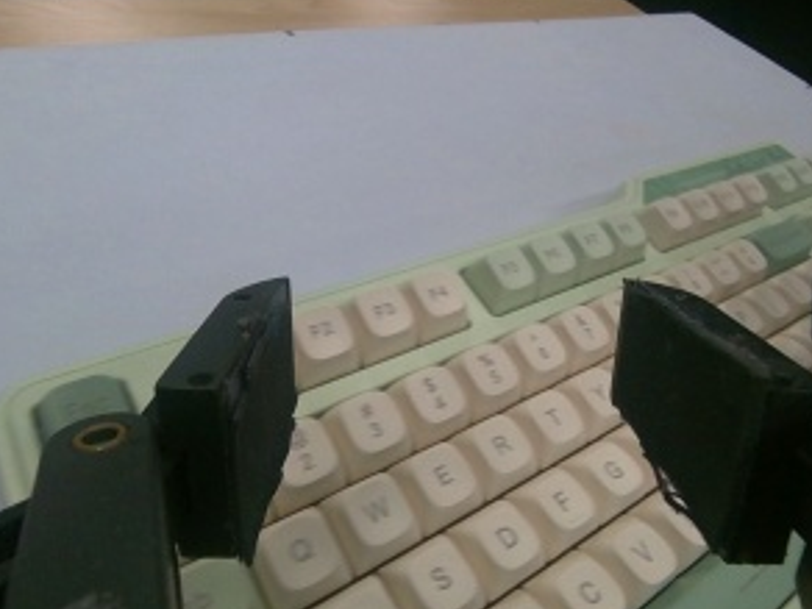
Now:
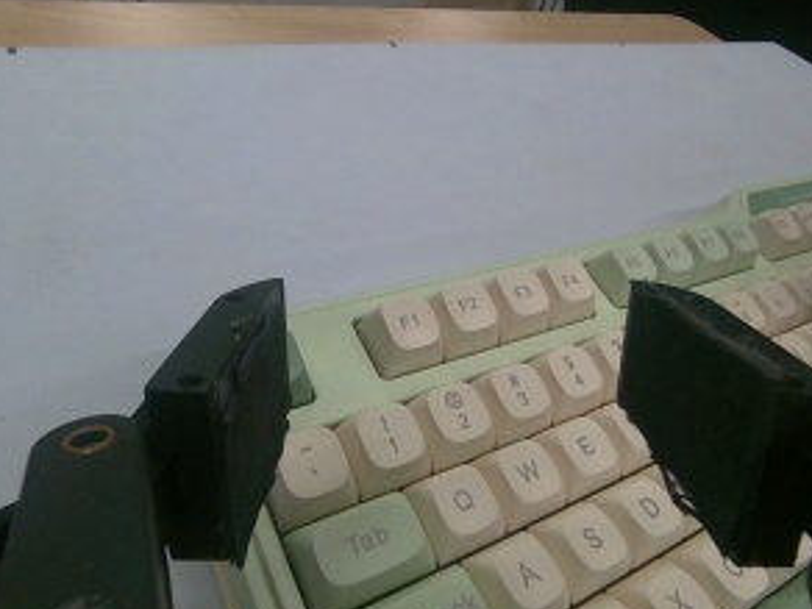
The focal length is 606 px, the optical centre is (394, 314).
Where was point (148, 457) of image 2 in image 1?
on the gripper
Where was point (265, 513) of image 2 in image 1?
hidden
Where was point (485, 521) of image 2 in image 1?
[324, 569]
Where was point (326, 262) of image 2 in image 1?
[200, 279]
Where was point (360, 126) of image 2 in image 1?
[248, 126]
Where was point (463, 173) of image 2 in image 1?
[357, 171]
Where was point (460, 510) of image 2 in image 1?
[297, 559]
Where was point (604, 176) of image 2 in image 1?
[508, 165]
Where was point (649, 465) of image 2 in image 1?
[515, 485]
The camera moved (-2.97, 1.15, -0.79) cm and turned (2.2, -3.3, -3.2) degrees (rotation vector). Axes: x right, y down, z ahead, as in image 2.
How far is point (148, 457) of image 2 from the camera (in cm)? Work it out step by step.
Match in image 1: it moves with the camera, so can't triangulate
Depth by eye: about 6.9 cm
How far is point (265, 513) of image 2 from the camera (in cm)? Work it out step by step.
Match in image 1: hidden, so can't triangulate
Depth by eye: about 12.4 cm
